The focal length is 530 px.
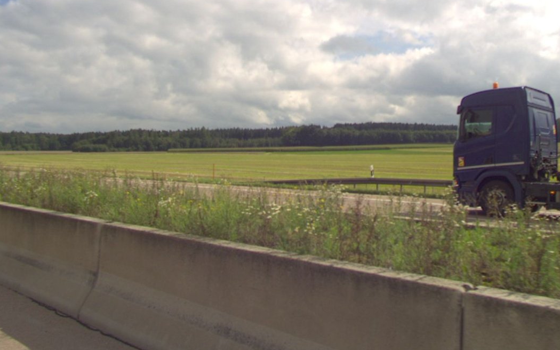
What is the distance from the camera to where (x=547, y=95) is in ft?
42.4

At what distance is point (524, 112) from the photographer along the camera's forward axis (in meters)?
13.3

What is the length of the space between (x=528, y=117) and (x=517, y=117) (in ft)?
0.90

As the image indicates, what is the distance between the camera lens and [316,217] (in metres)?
13.1

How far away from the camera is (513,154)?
13.5m

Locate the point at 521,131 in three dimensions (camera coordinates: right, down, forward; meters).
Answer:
(6.26, -1.09, 13.33)

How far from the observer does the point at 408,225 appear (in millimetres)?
11828

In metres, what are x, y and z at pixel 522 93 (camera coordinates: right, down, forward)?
(6.39, -2.07, 13.46)

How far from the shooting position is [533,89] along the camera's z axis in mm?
13199

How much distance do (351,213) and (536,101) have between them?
562cm

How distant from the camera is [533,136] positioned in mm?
13258

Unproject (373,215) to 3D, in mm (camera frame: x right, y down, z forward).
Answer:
(2503, 1037, 13984)

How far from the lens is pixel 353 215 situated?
550 inches

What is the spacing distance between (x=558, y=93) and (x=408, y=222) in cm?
495

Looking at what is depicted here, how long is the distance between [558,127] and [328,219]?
612cm

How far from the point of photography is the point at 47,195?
25.7 ft
